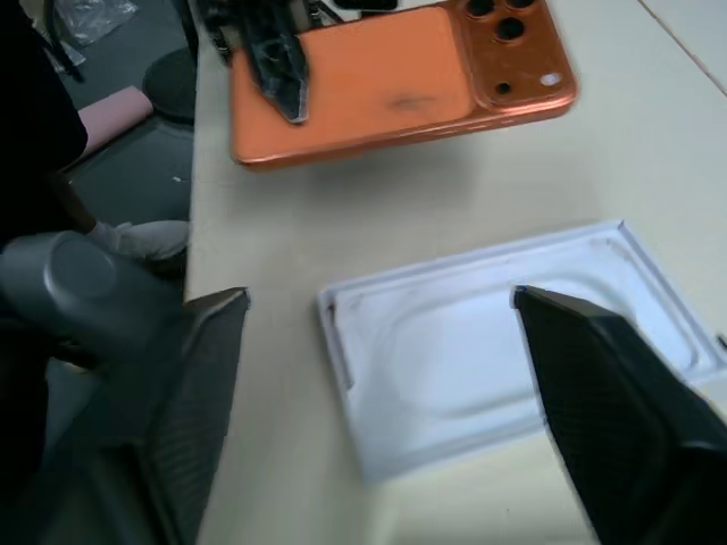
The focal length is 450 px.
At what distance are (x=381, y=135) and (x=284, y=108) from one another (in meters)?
0.040

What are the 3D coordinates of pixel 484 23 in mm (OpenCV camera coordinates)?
(52, -100, 181)

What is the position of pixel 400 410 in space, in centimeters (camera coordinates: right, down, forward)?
(2.0, 6.5, 20.7)

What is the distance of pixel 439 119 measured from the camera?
17.1cm

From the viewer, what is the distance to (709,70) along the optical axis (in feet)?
1.126

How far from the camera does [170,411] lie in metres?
0.059

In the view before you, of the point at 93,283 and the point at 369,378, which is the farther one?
the point at 93,283

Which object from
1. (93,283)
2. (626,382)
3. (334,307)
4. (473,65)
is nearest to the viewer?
(626,382)

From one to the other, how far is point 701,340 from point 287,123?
229 millimetres

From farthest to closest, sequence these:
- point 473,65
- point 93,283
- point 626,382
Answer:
point 93,283, point 473,65, point 626,382

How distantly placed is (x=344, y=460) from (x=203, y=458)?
14.2 centimetres

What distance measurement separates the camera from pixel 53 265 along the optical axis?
360 millimetres

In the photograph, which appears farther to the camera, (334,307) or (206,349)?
(334,307)

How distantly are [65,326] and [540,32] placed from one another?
39.3cm

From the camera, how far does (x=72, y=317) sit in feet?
1.192

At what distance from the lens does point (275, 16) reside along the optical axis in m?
0.181

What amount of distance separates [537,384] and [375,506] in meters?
0.126

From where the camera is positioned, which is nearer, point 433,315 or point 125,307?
point 433,315

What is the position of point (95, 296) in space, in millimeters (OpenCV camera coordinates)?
(-223, 24, 382)

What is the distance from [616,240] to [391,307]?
0.461 feet

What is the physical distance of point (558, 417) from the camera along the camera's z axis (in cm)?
8.0

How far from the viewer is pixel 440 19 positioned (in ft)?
0.601

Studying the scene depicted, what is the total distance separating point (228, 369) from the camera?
0.083 meters
